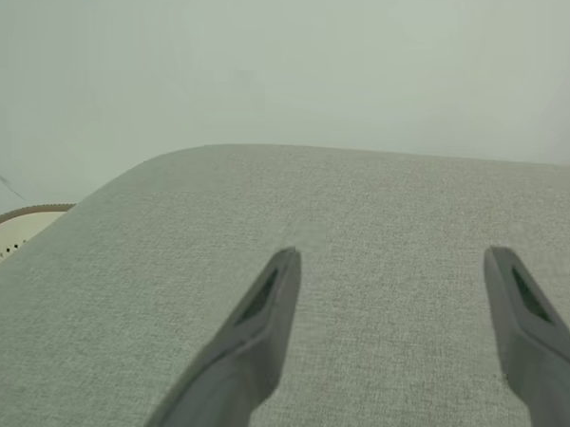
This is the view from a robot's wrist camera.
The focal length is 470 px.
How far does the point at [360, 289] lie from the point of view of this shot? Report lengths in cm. Estimated at 25.7cm.
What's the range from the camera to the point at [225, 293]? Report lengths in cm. I'd say 27.4cm.
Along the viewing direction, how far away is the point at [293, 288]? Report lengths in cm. Roughly 10.1cm.
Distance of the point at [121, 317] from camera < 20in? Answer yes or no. Yes.
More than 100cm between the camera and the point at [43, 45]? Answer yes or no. No.
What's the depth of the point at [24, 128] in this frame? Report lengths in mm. About 758mm from the camera.
